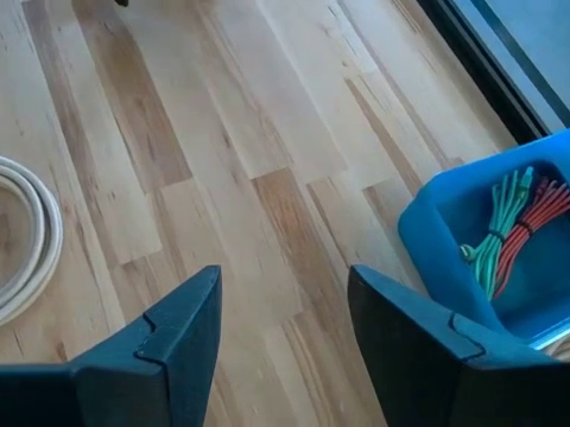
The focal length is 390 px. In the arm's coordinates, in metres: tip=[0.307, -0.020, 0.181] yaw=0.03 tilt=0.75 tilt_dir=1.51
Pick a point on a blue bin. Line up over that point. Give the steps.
Blue bin: at (568, 267)
Spot straight below the gripper: (246, 338)
Gap right in the image ~ 0.289 m
Gap up in the image ~ 0.063 m
Image right, in the arm's axes = (cos(yaw), sin(yaw)) = (cos(0.03), sin(0.03)) = (1.000, 0.030)
Image up, in the arm's axes = (-sin(yaw), cos(yaw)) = (-0.030, 1.000)
Move = gap right * image right + gap up * image up = 0.289 * (1.000, 0.030) + 0.063 * (-0.030, 1.000) = (0.287, 0.072) m
Goal = tip + move = (0.307, -0.020) + (0.287, 0.072) = (0.594, 0.052) m
Length of the move = sqrt(0.287**2 + 0.072**2) = 0.296 m
Lined up before the move (within 0.02 m)? 0.296 >= 0.02, so no
